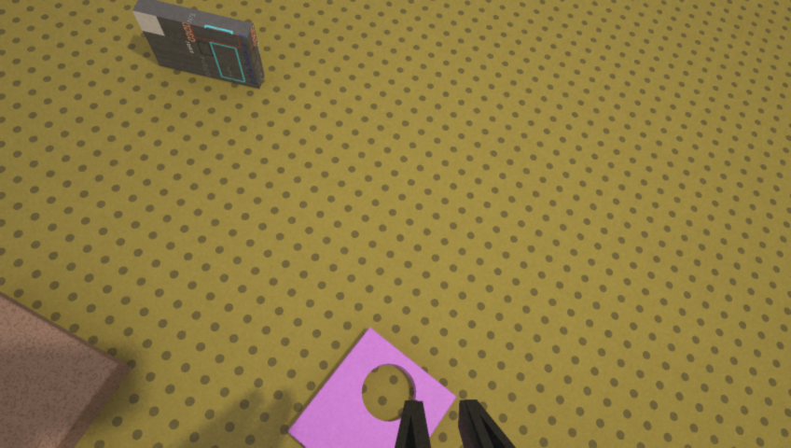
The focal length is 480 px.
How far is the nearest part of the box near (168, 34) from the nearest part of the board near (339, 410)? 19.6 cm
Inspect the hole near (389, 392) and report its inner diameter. 3.2 cm
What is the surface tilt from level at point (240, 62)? 90 degrees
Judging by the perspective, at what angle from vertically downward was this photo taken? 23 degrees
